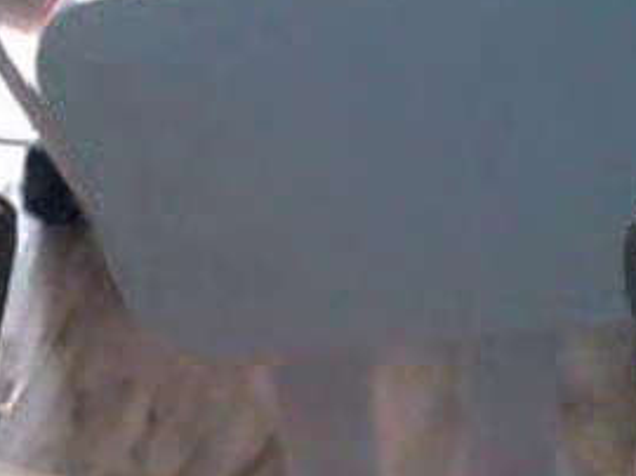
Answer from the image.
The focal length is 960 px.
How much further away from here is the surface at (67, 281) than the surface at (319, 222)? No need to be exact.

27 inches

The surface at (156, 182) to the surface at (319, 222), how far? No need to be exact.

3 inches

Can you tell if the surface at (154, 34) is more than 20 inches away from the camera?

No

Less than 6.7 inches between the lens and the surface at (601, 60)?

No

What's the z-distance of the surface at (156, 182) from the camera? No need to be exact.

15 inches

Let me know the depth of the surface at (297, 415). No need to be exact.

18 inches

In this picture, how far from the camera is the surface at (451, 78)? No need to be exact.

14 inches

